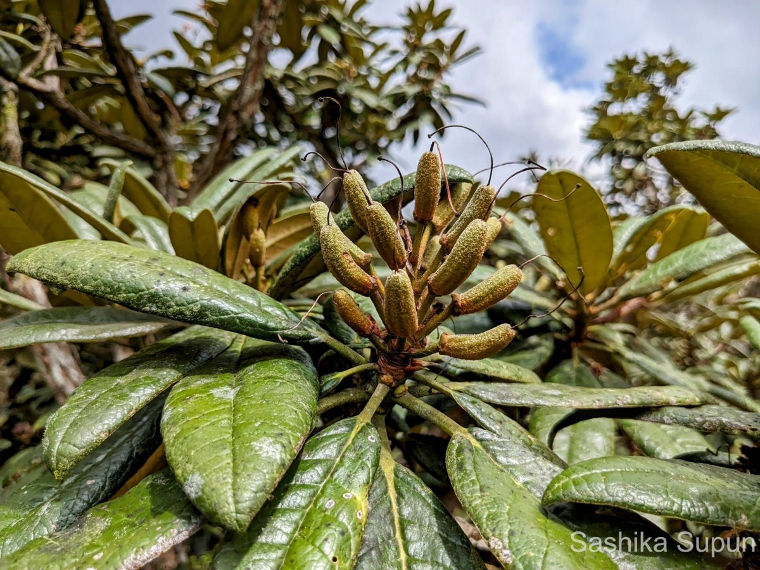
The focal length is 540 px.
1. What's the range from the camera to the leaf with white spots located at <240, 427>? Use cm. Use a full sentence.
The estimated depth of the leaf with white spots located at <240, 427> from the camera is 11.7 centimetres.
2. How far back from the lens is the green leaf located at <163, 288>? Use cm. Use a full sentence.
The z-distance from the camera to the green leaf located at <163, 288> is 13.4 centimetres.
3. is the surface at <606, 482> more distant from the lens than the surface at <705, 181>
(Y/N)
N
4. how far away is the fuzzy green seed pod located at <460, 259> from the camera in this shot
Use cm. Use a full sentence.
Measured from the camera, the fuzzy green seed pod located at <460, 259> is 13.7 centimetres away.
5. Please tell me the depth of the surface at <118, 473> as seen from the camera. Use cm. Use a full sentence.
Looking through the camera, the surface at <118, 473> is about 14.2 centimetres away.
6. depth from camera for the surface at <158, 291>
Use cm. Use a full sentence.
Seen from the camera, the surface at <158, 291> lies at a depth of 13.3 centimetres.
